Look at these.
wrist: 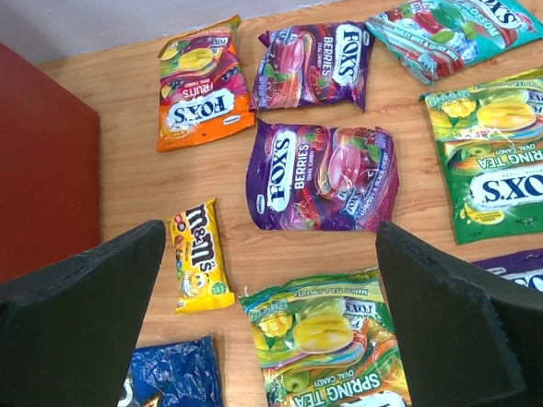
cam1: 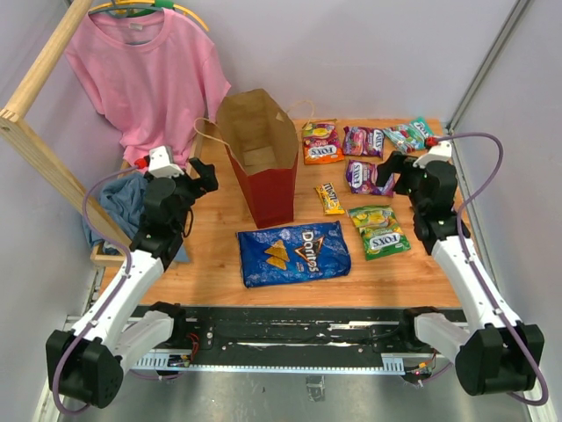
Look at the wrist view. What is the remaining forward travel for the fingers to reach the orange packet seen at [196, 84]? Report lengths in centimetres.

32.8 centimetres

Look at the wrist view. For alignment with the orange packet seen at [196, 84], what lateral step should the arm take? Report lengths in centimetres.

11.0 centimetres to the left

